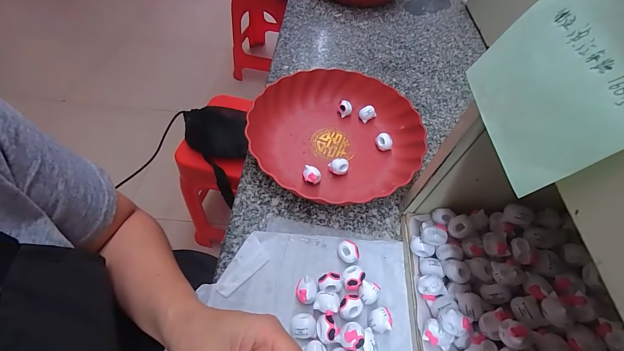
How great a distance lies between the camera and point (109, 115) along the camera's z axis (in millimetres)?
1532

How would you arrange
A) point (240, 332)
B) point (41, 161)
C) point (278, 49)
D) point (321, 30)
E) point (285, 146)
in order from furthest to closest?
point (321, 30) → point (278, 49) → point (285, 146) → point (41, 161) → point (240, 332)

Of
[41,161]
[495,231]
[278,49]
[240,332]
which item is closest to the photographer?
[240,332]

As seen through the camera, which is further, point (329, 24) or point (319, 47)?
point (329, 24)

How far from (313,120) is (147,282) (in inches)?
12.63

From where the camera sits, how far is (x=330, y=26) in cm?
63.2

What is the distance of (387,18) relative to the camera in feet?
2.198

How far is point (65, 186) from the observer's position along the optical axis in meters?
0.222

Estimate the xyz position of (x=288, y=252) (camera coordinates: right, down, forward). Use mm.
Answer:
(-28, 90, 317)

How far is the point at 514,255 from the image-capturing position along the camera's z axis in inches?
10.26

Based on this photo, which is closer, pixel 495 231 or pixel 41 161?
pixel 41 161

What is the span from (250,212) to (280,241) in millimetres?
57

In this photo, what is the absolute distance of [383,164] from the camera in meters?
0.401

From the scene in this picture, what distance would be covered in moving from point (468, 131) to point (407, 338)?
21.3 cm

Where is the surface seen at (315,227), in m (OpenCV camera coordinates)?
(0.005, 0.066, 0.339)

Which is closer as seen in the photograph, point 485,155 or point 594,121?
point 594,121

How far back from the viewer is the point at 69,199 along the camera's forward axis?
0.738ft

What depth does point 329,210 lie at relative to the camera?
14.00 inches

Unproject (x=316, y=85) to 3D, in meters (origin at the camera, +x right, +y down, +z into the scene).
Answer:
(0.008, -0.152, 0.457)

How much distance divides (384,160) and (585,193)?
292 mm

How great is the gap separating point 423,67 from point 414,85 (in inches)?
2.72

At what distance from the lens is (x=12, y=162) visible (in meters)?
0.178

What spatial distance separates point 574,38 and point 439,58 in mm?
515
